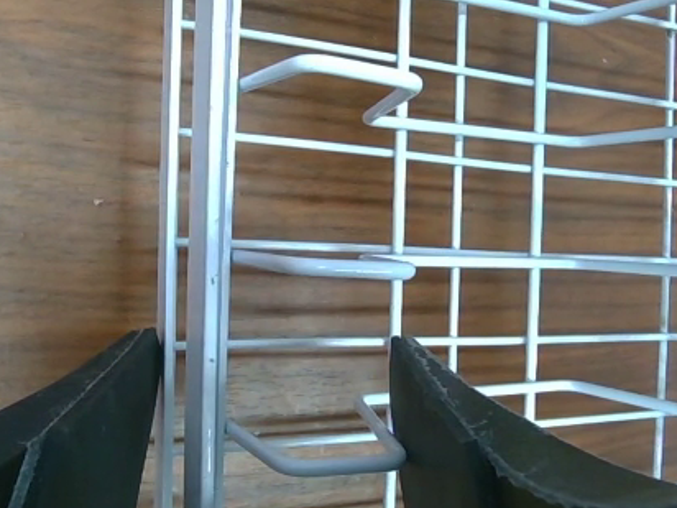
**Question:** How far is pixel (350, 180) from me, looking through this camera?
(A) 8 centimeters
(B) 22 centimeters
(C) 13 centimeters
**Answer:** B

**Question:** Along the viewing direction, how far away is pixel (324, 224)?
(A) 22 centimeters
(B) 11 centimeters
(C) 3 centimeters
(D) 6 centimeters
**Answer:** A

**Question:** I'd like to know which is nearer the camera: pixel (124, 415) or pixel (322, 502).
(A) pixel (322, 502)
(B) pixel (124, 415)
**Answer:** B

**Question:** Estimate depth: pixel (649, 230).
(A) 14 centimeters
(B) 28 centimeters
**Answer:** B

